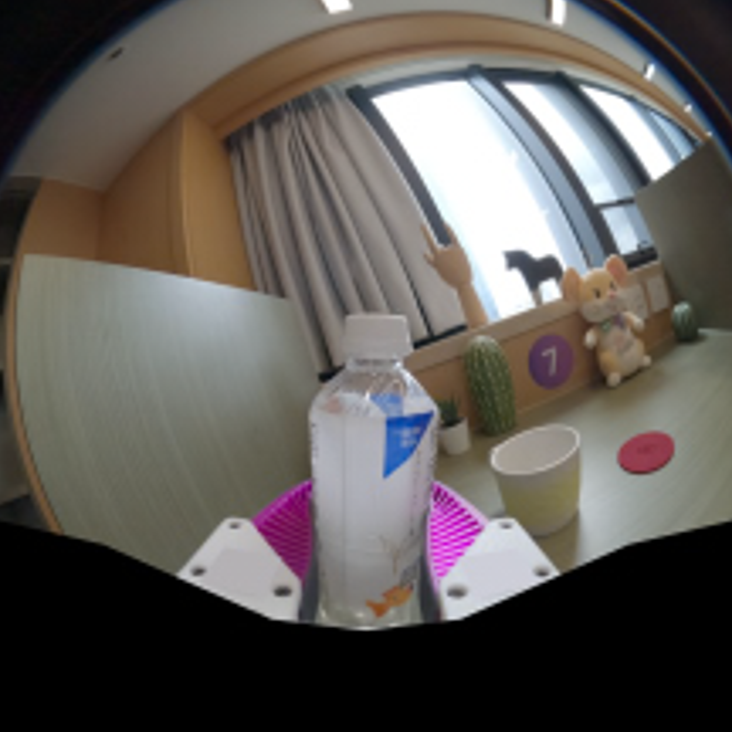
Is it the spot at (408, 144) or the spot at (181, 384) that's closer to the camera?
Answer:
The spot at (181, 384)
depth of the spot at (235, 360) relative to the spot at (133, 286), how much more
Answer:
16.3 centimetres
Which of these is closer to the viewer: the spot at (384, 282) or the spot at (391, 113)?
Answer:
The spot at (384, 282)
